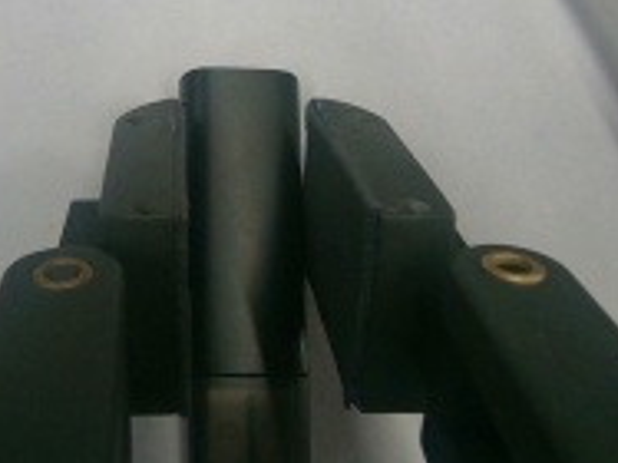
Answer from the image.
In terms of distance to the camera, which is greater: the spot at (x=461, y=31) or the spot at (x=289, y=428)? spot at (x=461, y=31)
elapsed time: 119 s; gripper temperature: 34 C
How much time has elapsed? 119 s
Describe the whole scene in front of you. My two dark gripper fingers reach in from the lower left and right, each with a brass-coloured ring on it. Between them is a smooth, dark, upright object with a rounded top and a seam across its lower part. The background is a plain, pale grey surface.
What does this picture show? It shows a smooth, dark, cylinder-like object between the two dark fingers of my gripper, against a pale surface.
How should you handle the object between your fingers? Close evenly on its sides and grip gently.
